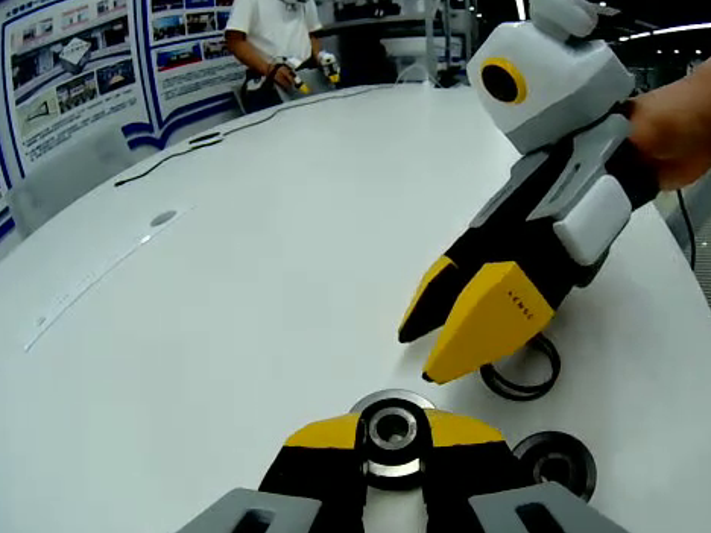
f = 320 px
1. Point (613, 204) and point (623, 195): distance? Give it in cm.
Estimated: 0.7 centimetres.
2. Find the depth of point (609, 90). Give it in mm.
Its depth is about 94 millimetres.
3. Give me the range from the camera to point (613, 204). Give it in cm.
It's roughly 8.5 centimetres from the lens.
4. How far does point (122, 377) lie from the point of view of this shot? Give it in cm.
Somewhere near 17.2 centimetres.
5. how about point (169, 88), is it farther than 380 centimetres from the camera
No
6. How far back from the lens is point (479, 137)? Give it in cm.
Roughly 51.6 centimetres.
